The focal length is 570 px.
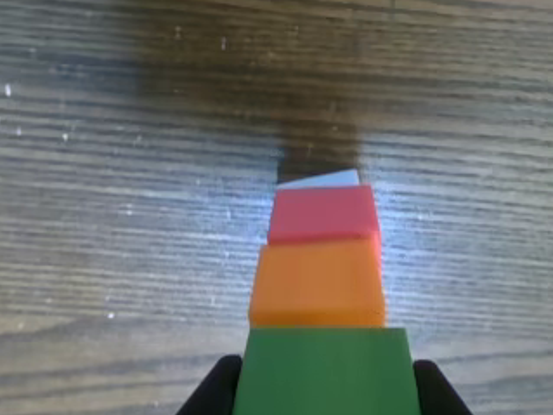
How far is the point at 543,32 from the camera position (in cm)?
15.5

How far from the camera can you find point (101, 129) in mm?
177

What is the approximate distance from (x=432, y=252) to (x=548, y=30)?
3.01 inches

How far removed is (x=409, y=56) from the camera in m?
0.161

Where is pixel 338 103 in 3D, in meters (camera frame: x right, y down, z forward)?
(0.019, -0.031, 0.168)

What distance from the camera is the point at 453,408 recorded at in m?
0.072

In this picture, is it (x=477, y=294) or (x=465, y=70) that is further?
(x=477, y=294)

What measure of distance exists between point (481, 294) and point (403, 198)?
0.046 m

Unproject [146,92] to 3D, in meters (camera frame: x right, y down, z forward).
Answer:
(-0.038, -0.034, 0.172)

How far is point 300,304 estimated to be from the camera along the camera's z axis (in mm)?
108

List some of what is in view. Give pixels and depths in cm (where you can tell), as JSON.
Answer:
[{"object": "orange cube", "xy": [316, 287], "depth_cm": 11.3}, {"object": "pale cube", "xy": [326, 181]}, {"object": "red cube", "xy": [325, 217], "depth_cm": 13.8}]

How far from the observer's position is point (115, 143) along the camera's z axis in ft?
0.586

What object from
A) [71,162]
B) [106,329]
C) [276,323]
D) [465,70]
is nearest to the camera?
[276,323]

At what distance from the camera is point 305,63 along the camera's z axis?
16.4 cm

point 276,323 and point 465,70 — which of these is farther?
point 465,70

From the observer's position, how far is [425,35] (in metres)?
0.158

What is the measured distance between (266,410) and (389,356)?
0.070 ft

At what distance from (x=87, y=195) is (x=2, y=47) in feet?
0.160
